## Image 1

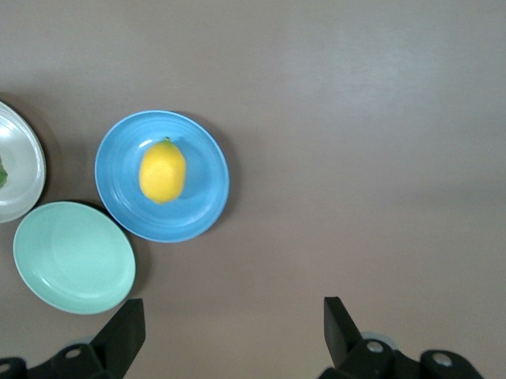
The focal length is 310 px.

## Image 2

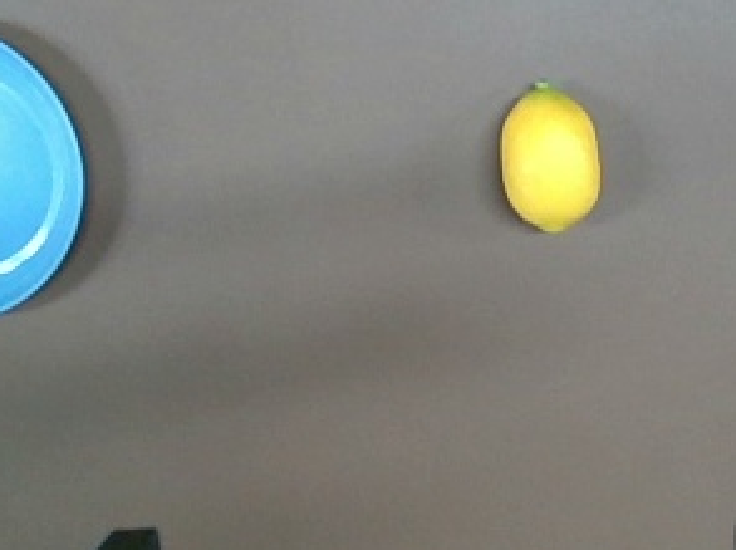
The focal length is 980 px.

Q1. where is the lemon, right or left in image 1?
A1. left

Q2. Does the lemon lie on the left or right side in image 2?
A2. right

